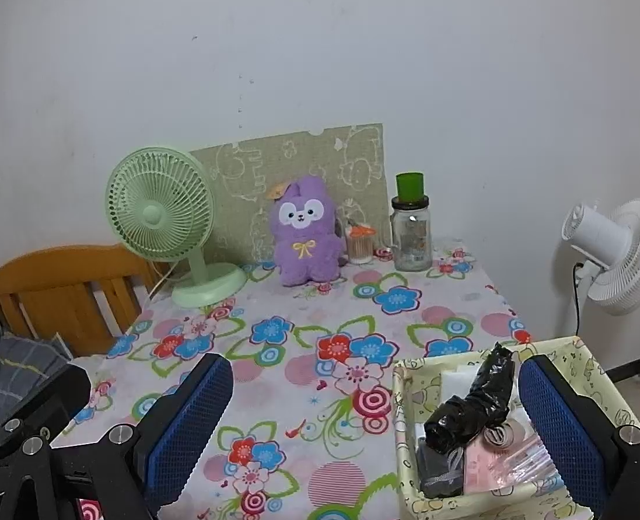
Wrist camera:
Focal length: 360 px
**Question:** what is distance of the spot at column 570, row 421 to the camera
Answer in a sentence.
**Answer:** Seen from the camera, the spot at column 570, row 421 lies at a depth of 6.7 centimetres.

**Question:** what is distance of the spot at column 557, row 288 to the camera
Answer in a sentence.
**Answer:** Seen from the camera, the spot at column 557, row 288 lies at a depth of 84.8 centimetres.

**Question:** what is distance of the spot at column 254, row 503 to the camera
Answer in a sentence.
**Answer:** Seen from the camera, the spot at column 254, row 503 lies at a depth of 29.9 centimetres.

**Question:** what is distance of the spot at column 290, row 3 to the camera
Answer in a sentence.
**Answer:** Seen from the camera, the spot at column 290, row 3 lies at a depth of 61.9 centimetres.

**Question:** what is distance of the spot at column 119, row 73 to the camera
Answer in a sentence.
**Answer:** Seen from the camera, the spot at column 119, row 73 lies at a depth of 68.6 centimetres.

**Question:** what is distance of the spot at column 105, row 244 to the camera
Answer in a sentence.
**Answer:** Seen from the camera, the spot at column 105, row 244 lies at a depth of 86.3 centimetres.

